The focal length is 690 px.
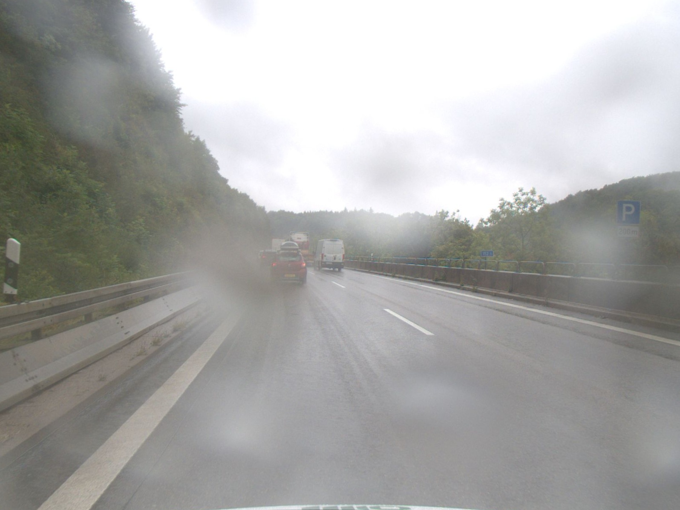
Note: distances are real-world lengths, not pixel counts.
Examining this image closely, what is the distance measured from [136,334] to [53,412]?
485cm

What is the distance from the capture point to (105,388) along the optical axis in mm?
7276

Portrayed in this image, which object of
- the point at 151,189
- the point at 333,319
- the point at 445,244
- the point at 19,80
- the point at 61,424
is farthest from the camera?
the point at 445,244

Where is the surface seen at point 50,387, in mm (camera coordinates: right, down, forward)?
(-2956, 1293, 6954)

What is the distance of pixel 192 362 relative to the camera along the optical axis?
31.2 ft

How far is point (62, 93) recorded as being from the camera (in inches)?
1277

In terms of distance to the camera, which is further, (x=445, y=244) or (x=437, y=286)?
(x=445, y=244)

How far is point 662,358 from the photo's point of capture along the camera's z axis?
17709 mm

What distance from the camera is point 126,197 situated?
34842 millimetres

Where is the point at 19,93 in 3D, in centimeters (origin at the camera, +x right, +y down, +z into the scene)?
(-1084, -521, 2292)

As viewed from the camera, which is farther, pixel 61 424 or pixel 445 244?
pixel 445 244

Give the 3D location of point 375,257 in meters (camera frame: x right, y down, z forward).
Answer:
(2.93, 0.24, 57.93)

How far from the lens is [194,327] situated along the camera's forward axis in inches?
526

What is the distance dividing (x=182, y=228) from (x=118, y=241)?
18.0 meters

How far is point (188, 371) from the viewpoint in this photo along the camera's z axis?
29.2 feet

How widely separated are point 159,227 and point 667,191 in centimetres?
2663

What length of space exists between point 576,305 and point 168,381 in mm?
13485

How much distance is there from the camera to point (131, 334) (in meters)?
10.6

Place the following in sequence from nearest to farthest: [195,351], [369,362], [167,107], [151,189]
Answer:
[369,362], [195,351], [151,189], [167,107]

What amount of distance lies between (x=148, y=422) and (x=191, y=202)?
56.3 m

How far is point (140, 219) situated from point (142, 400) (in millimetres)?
29298

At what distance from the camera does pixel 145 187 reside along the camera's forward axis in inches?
1570

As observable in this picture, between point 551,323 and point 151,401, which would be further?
point 551,323
